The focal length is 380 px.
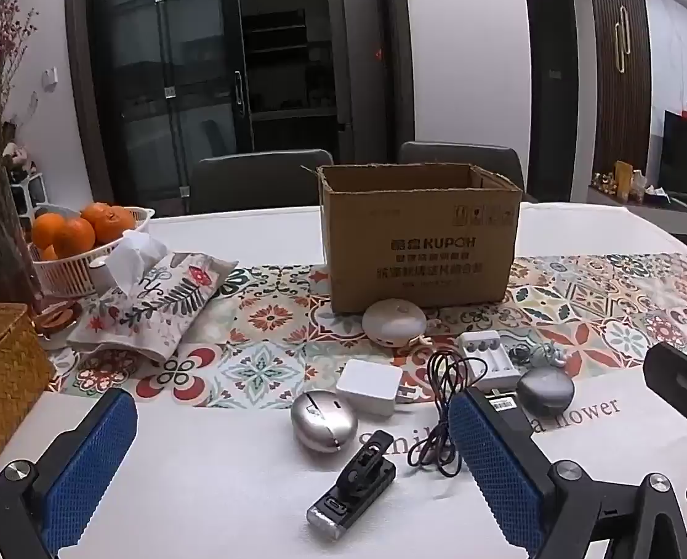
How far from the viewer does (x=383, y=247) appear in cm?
42.2

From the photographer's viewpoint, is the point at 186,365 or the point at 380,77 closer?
the point at 186,365

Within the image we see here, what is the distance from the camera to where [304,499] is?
0.809ft

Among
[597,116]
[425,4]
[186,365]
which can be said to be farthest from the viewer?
[597,116]

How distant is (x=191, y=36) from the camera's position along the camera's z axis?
136.1cm

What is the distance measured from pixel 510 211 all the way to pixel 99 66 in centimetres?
191.0

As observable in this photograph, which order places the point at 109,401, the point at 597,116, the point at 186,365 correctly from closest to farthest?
1. the point at 109,401
2. the point at 186,365
3. the point at 597,116

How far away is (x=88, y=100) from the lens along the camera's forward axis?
1362mm

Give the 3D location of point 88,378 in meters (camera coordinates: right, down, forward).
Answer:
(-0.283, 0.113, 0.346)

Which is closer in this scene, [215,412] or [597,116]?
[215,412]

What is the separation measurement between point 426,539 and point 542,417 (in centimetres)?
16.2

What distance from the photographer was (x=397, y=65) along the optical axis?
143.0cm

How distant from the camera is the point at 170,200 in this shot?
1.748 meters

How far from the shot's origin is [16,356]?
0.278 meters

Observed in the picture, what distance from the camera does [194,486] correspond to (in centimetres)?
24.9

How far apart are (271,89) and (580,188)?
2.489 m

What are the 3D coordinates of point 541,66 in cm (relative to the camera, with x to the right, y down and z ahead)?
(196.0, -199.0, 284.2)

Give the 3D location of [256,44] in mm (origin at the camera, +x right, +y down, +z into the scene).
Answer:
(-478, -1417, 1921)

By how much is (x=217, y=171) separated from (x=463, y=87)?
1.180 metres

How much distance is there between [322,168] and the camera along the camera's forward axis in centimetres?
51.0

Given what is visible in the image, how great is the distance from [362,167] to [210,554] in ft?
1.592

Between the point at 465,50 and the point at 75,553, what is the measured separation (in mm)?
1858

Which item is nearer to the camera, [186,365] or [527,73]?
[186,365]
